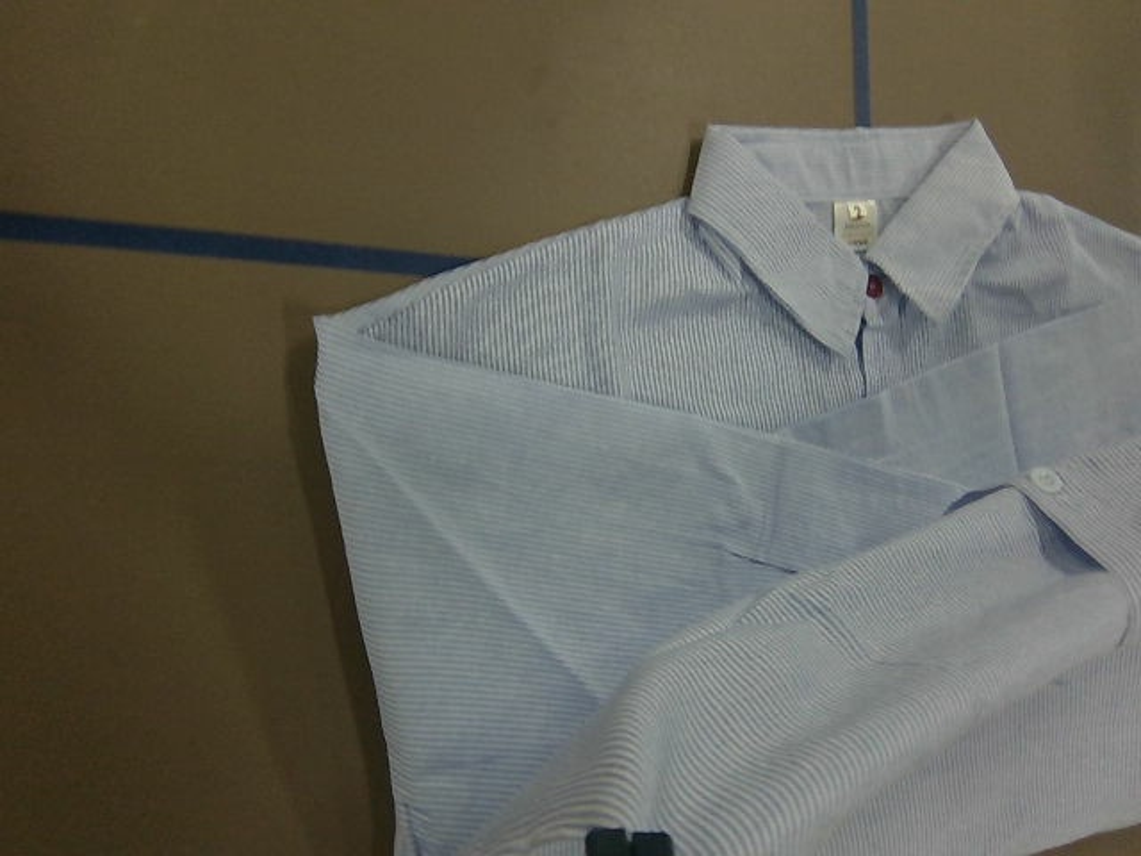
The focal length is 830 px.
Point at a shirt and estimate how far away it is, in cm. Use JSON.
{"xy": [564, 473], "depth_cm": 35.7}
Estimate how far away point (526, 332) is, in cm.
35.4
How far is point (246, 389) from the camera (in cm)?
31.6
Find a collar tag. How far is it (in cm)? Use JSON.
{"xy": [853, 214], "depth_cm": 41.3}
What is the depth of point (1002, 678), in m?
0.267
